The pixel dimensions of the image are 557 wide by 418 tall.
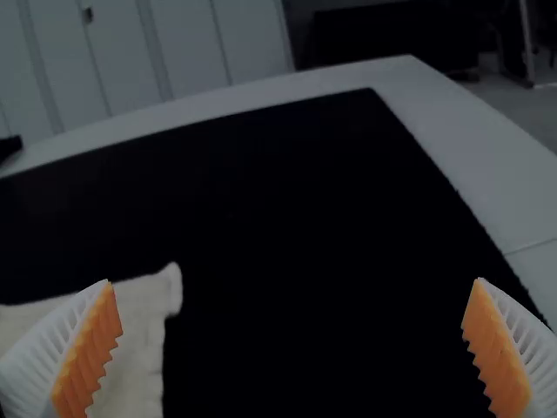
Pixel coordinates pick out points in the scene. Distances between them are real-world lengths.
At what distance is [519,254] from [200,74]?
3291 millimetres

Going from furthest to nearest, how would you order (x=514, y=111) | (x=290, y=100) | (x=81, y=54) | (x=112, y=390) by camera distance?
(x=81, y=54)
(x=514, y=111)
(x=290, y=100)
(x=112, y=390)

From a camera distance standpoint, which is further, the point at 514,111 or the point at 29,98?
the point at 29,98

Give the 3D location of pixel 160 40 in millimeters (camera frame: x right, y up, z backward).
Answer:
(-912, 1304, -3215)

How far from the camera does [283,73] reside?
3.445 metres

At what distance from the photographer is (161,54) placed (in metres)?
3.274

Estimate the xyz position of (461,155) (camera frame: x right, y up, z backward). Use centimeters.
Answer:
(23.8, 8.4, -60.5)

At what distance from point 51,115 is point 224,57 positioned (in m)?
1.502

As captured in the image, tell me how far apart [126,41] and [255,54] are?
98.2 centimetres

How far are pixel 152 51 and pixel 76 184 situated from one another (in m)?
2.847

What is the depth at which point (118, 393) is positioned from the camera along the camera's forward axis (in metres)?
0.336

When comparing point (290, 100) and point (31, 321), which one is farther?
point (290, 100)

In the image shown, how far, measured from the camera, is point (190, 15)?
3129 millimetres

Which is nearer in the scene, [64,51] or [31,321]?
[31,321]

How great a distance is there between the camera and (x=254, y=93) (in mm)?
1008

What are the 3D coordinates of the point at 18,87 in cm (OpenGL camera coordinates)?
(-219.2, 107.5, -323.6)

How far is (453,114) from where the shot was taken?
2.392ft

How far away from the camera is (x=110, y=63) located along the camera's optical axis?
325.5 cm

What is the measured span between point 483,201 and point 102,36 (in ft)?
10.997

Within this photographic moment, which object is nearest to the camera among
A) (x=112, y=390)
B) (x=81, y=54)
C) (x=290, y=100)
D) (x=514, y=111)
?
(x=112, y=390)

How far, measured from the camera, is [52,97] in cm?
333.5

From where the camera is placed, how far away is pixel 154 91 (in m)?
3.434

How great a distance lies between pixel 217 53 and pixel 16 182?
2.740 meters
